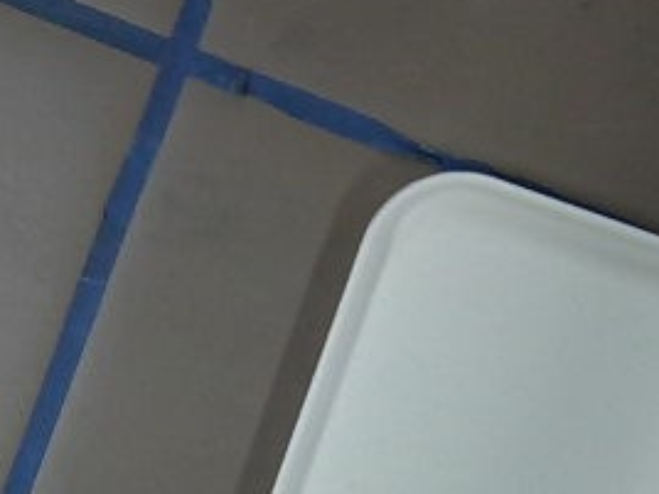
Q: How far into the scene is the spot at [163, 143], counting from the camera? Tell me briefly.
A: About 409 millimetres.
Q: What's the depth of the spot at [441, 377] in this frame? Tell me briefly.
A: 405 millimetres from the camera.
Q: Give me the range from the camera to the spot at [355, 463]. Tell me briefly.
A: Approximately 408 millimetres.
